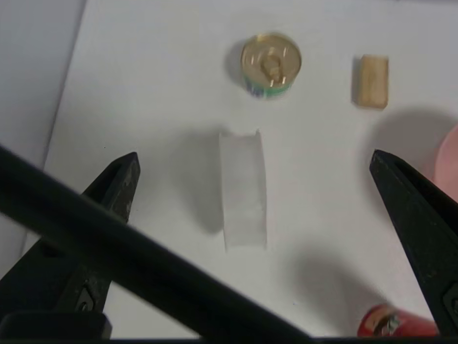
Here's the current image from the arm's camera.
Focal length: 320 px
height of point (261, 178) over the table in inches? 3.2 in
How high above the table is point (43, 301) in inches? 10.6 in
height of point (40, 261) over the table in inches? 10.3 in
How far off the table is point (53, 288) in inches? 10.5 in
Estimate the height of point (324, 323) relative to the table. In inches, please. 0.0 in
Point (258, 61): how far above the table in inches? 1.4 in
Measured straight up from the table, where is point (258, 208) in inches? 2.9 in
